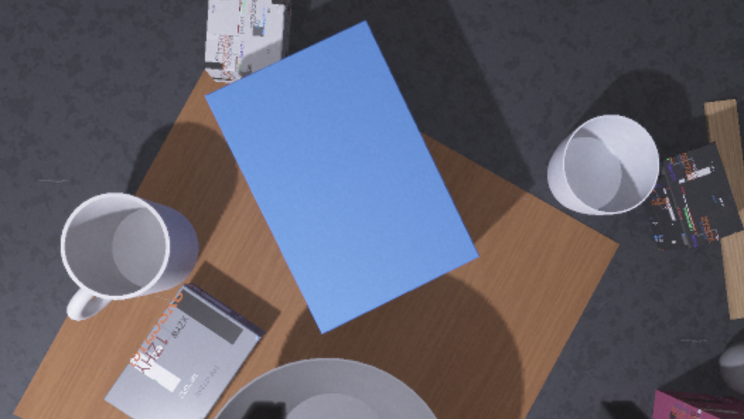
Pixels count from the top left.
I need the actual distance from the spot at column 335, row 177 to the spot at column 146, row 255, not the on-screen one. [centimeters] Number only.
17.5
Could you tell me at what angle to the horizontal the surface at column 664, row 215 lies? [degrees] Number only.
90
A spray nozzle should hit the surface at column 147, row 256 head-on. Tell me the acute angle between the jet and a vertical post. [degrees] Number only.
0
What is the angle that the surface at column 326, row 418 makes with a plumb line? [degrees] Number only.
90
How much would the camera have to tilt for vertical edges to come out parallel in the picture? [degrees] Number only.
85
